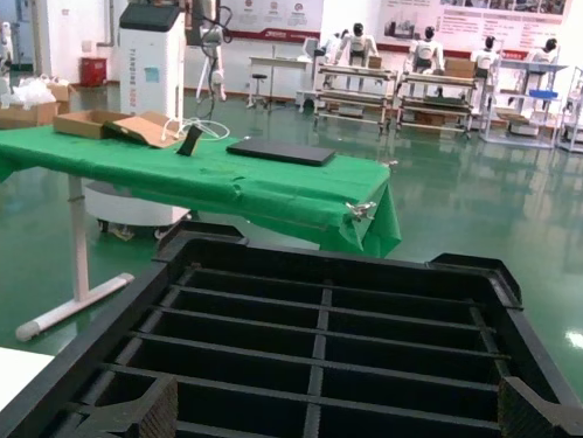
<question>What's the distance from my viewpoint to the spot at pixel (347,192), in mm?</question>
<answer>It's 1182 mm away.</answer>
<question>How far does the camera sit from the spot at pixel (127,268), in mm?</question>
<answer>Looks like 2222 mm.</answer>
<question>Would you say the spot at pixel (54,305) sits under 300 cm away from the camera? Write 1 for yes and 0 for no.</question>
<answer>1</answer>
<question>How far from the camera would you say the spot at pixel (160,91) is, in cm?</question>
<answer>Roughly 243.6 cm from the viewpoint.</answer>
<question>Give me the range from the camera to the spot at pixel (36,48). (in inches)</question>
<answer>I'd estimate 307.9 in.</answer>
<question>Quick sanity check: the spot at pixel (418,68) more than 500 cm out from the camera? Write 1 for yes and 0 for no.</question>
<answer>1</answer>
